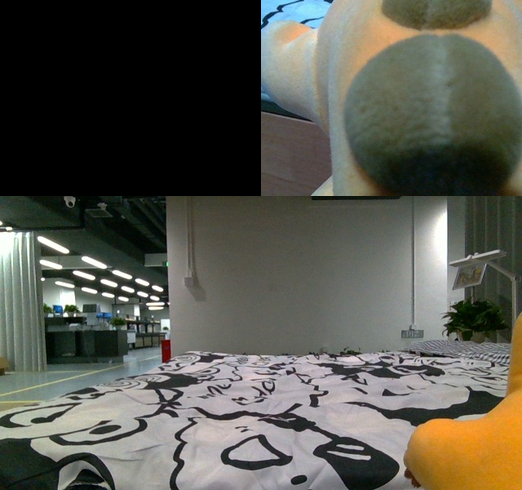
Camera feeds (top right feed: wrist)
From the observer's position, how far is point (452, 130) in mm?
72

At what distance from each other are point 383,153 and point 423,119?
0.014 meters

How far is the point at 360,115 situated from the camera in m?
0.084

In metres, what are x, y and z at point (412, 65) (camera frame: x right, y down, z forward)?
(0.006, -0.009, 0.079)

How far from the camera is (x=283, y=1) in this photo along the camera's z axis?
1.659 ft

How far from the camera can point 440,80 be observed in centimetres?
7.6

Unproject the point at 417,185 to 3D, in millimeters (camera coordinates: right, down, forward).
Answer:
(6, 22, 74)

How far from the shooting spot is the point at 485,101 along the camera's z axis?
0.077 meters

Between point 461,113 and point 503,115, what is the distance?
12 mm

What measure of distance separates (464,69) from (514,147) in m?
0.024

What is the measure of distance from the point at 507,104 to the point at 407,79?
0.027 meters

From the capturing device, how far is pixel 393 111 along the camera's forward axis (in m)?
0.077

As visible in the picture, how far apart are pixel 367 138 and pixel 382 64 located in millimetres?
21

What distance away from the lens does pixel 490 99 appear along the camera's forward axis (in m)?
0.077

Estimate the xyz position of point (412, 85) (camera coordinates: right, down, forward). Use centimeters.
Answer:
(0.6, -0.3, 7.7)

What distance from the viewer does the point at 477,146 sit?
0.238 feet

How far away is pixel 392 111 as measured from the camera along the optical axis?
0.077 meters

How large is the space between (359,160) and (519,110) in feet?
0.150
